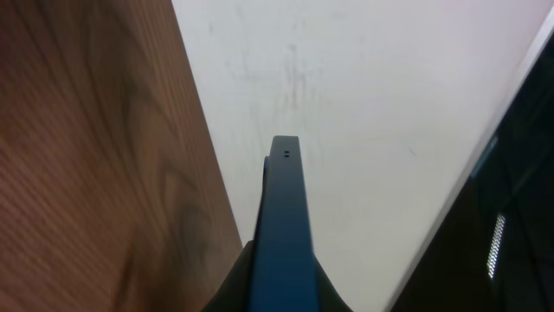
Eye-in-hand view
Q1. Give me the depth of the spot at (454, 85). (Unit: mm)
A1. 277 mm, roughly.

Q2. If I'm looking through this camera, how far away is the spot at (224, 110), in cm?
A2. That's 40.1 cm.

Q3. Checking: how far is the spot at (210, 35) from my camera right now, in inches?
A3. 12.9 in from the camera.

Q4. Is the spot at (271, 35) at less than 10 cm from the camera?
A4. No.

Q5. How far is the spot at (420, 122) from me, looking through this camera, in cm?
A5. Looks like 31.6 cm.

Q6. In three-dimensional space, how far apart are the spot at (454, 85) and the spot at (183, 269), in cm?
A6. Looks like 44.3 cm.

